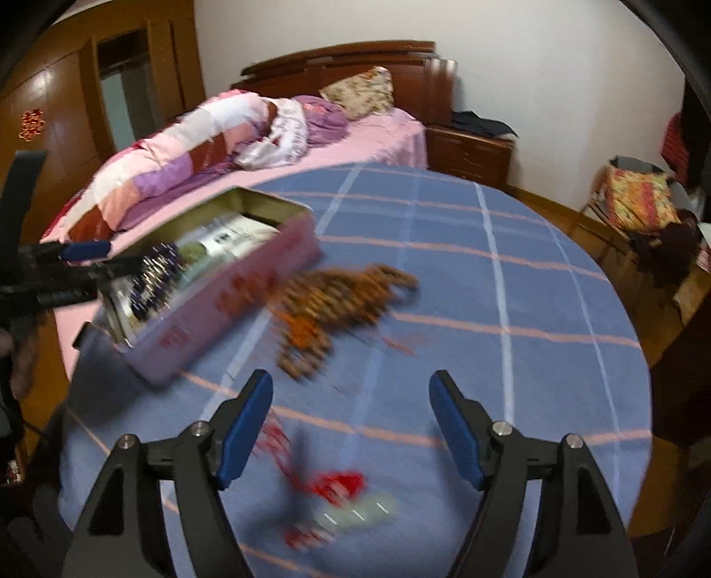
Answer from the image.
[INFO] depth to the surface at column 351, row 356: 18 cm
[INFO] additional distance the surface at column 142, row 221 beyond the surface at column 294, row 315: 53 cm
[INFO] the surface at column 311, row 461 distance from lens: 13 cm
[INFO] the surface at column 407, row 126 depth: 129 cm
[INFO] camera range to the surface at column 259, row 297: 21 cm
